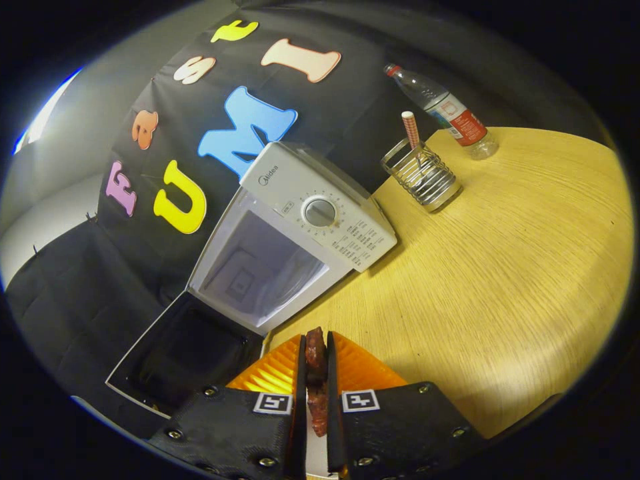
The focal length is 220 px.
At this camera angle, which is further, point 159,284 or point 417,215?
point 159,284

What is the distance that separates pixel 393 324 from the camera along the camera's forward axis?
8.74 inches

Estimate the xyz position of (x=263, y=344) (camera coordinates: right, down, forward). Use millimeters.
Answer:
(-137, 285, 454)

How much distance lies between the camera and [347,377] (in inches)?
3.33

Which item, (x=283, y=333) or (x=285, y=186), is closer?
(x=285, y=186)

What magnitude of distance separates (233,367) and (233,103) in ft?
2.938

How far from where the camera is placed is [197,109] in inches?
23.76

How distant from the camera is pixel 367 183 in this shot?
63.0 centimetres

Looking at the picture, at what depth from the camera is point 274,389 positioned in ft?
0.241

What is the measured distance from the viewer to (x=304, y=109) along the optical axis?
1.851 ft

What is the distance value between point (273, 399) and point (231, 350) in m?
0.423

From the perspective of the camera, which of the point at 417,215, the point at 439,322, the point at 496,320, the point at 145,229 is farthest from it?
the point at 145,229

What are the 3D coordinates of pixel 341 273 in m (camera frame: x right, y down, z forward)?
(0.037, 0.066, 0.379)

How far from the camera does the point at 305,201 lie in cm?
28.3

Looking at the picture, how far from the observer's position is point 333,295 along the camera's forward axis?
0.384m

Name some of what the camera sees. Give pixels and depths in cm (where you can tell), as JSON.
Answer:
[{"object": "wooden table", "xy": [504, 266], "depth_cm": 14.6}, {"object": "white microwave", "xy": [311, 199], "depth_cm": 28.1}, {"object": "clear water bottle", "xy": [447, 111]}, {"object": "wire-mesh cup", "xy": [422, 177]}]

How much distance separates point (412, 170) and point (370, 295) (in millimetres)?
213

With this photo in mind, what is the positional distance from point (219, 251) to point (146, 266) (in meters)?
1.008
